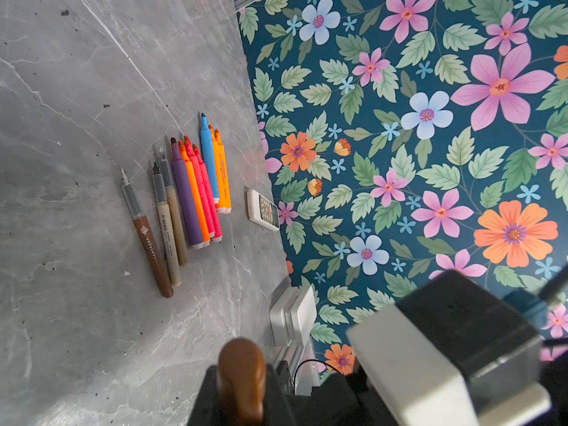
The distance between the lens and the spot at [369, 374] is 10 cm.
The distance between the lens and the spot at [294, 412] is 16 cm.
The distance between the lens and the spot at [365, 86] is 65 cm.
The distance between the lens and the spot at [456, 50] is 60 cm.
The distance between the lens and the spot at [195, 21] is 44 cm.
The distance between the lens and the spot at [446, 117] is 62 cm.
